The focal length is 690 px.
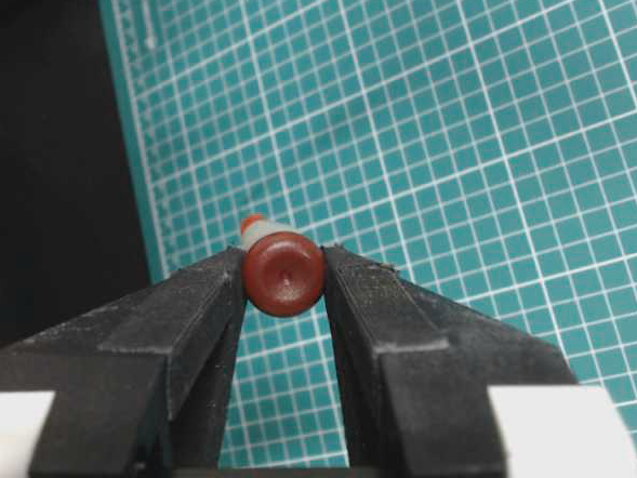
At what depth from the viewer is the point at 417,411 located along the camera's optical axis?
0.069 m

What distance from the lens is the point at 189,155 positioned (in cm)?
36.1

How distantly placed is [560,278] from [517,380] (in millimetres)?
205

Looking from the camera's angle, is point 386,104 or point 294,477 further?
point 386,104

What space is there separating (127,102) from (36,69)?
0.285 ft

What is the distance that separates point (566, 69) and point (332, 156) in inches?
4.17

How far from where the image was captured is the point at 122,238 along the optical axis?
38.0 cm

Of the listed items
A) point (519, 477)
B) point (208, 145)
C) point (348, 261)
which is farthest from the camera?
point (208, 145)

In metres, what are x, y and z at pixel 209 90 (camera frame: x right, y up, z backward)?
(-0.057, 0.078, -0.358)

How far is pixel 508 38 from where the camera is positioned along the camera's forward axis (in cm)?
28.2

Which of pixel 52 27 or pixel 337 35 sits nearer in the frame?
pixel 337 35

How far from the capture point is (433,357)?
0.078 meters

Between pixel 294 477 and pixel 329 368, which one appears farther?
pixel 329 368

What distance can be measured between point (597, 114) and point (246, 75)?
0.169m

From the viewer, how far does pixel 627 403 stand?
251 mm

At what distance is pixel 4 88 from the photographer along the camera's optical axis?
1.449 feet

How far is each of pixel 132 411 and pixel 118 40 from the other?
0.363m

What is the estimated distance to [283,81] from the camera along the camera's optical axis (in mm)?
335

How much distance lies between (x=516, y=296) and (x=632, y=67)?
96 millimetres

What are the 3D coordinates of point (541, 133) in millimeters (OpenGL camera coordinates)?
(88, 42, -274)

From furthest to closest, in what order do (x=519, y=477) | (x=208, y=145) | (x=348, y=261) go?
(x=208, y=145), (x=348, y=261), (x=519, y=477)

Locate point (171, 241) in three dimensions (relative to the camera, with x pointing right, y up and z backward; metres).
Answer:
(-0.078, -0.001, -0.362)

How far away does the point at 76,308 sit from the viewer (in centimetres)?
39.2
